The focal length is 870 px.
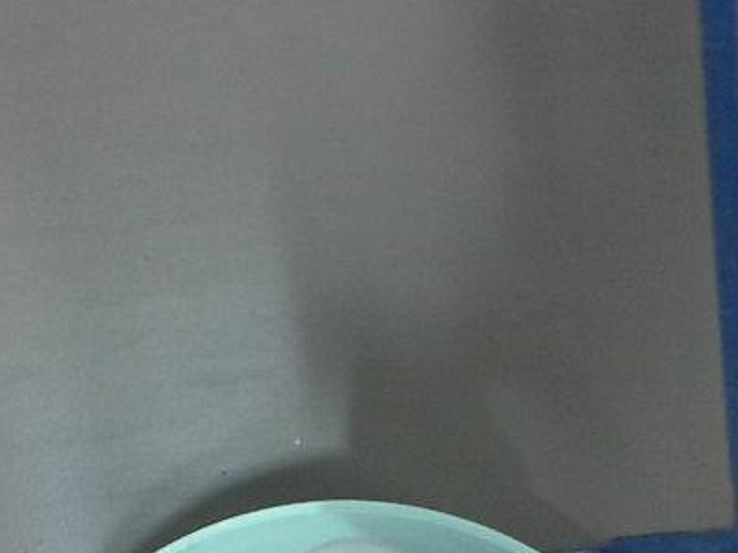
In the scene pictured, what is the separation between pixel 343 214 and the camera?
244 millimetres

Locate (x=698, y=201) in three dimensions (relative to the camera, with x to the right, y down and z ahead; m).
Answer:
(0.089, -0.020, 0.243)

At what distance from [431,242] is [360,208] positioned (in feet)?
0.07

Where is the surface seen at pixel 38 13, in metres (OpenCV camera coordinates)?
(-0.092, -0.073, 0.239)

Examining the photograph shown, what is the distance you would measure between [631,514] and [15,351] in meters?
0.18

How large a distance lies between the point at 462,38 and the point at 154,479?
0.15 meters

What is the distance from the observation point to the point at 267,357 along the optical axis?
0.813ft

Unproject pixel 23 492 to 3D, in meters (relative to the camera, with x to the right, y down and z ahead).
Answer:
(-0.104, 0.065, 0.251)

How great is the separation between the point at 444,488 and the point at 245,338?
72mm

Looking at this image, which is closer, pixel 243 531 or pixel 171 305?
pixel 243 531

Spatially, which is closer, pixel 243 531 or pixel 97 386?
pixel 243 531

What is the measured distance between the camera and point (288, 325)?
0.25 metres

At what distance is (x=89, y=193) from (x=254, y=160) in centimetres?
4.8

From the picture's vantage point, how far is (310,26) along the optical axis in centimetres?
23.9

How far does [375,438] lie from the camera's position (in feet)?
0.82

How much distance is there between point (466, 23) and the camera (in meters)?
0.24

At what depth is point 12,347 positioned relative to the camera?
0.813 feet

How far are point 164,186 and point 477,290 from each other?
9.3 centimetres

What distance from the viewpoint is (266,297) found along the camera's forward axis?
0.25m

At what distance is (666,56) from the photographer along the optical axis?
240mm
